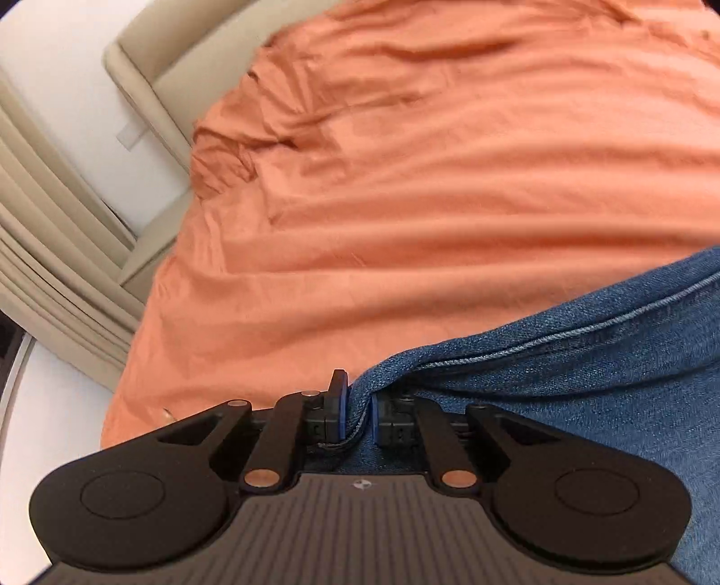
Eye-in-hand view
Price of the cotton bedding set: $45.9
**Does the camera see the point at 303,331 from a shorter distance than the point at 512,117?**
Yes.

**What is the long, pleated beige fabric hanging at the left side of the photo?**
a curtain

**Assess if the point at 575,94 is at a larger distance from the camera than the point at 489,62.**
No.

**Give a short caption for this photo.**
Gripper pinching blue cloth over an orange bed

**which is nearer, the beige headboard at pixel 149,59 or the point at 326,84**
The point at 326,84.

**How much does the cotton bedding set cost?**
$45.9

**Determine whether the point at 468,56 is located at a distance greater than 300 millimeters from the camera.**
Yes.

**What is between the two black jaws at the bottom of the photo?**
The edge of a piece of dark blue fabric is between the jaws.

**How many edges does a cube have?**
12

